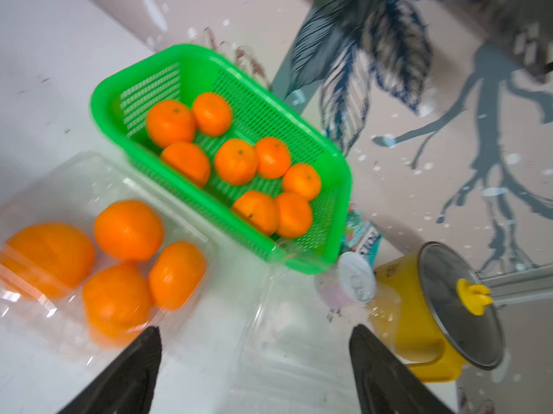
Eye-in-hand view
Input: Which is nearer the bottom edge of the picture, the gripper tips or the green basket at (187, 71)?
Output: The gripper tips are closer to the bottom edge than the green basket at (187, 71).
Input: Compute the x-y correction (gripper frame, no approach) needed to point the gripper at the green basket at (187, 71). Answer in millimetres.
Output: It's 125 mm to the left and 101 mm up.
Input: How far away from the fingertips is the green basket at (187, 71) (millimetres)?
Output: Estimated at 432 mm.
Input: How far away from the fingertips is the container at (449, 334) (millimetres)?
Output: Estimated at 353 mm.
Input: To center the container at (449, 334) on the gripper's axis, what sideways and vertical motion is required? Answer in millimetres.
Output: To line the gripper up with the container at (449, 334) in its own frame, it should move 257 mm to the right and 195 mm down.
